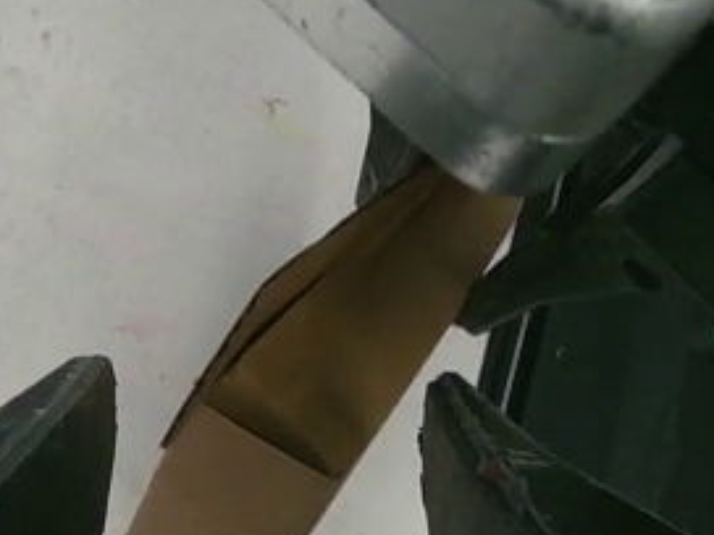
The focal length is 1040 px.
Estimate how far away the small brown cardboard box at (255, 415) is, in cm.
17.2
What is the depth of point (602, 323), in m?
0.40
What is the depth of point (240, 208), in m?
0.36
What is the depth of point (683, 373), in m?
0.40
